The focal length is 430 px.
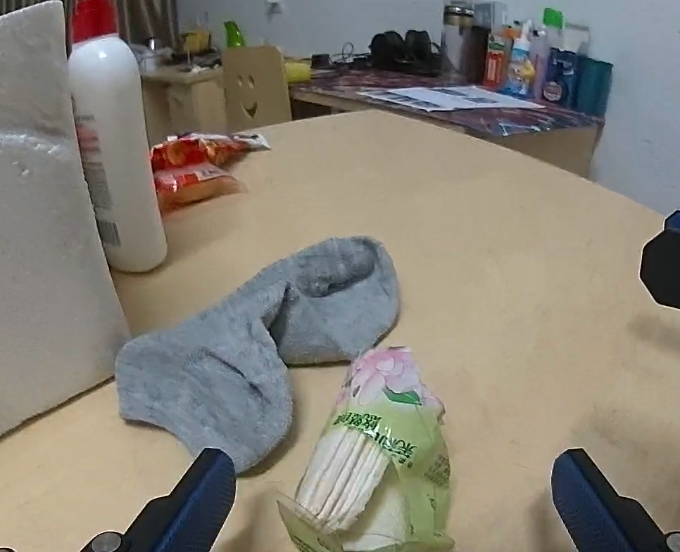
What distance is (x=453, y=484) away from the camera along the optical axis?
13.0 centimetres

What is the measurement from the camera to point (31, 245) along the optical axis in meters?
0.13

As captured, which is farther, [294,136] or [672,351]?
[294,136]

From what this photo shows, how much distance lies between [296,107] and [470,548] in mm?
929

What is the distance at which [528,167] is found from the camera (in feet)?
1.40

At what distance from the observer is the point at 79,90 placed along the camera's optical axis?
0.18 metres

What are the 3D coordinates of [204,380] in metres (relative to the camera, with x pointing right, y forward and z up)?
(-0.051, 0.154, -0.038)

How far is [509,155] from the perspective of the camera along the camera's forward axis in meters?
0.46

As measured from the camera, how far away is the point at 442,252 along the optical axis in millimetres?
264

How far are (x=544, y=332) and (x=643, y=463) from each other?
0.08 metres

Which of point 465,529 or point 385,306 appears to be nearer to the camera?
point 465,529

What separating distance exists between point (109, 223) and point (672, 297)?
25.9cm

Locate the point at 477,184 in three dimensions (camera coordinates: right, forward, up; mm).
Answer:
(121, 369, 84)

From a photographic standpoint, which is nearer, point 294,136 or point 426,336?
point 426,336

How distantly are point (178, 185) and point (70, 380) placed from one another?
194mm

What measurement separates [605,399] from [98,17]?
0.32 m

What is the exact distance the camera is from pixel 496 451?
141mm

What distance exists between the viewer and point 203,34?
7.690ft

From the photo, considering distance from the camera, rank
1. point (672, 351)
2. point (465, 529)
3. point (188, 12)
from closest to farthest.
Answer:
point (465, 529) < point (672, 351) < point (188, 12)

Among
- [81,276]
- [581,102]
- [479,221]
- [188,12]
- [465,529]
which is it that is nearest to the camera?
[465,529]

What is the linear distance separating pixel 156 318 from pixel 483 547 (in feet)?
0.60

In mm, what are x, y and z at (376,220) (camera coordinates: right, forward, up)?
(25, 300, 39)

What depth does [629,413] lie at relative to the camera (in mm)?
150
